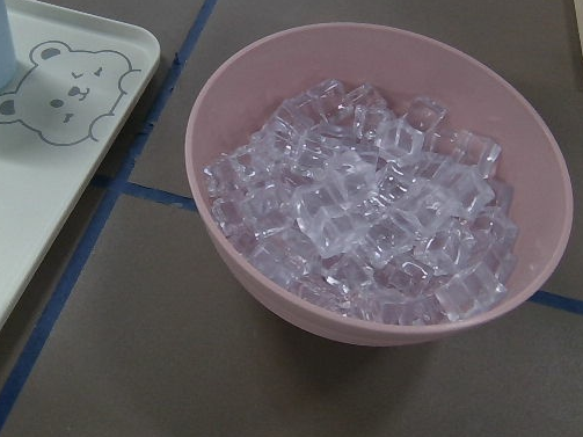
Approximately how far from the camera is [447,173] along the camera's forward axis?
12.40 inches

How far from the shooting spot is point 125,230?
1.131 feet

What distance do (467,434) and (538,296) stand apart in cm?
10.7

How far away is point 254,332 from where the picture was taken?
319 millimetres

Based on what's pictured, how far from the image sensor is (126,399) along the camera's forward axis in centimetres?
29.0

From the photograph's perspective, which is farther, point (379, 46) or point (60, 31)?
point (60, 31)

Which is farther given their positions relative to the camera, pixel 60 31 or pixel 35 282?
pixel 60 31

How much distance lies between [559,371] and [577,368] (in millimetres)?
13

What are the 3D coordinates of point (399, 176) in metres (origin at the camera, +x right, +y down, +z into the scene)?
(0.062, -0.024, 0.314)

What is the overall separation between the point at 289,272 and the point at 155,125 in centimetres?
18.5

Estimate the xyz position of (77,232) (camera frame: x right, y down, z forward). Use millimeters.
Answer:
(-137, 9, 339)

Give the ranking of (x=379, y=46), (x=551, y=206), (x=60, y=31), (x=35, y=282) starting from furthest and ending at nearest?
(x=60, y=31) > (x=379, y=46) > (x=35, y=282) > (x=551, y=206)

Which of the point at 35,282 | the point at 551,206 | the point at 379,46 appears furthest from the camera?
the point at 379,46

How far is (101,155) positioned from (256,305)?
0.146m

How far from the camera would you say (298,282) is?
270 mm

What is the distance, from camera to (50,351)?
297 millimetres

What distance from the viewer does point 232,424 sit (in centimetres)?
29.0

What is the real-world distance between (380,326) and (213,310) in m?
0.127

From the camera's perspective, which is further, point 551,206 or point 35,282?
point 35,282

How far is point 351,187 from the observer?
30.2 cm

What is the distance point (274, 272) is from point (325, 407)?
0.290 feet

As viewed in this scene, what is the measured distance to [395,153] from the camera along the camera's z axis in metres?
0.324

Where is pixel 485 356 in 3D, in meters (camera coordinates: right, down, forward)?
(0.115, 0.082, 0.330)
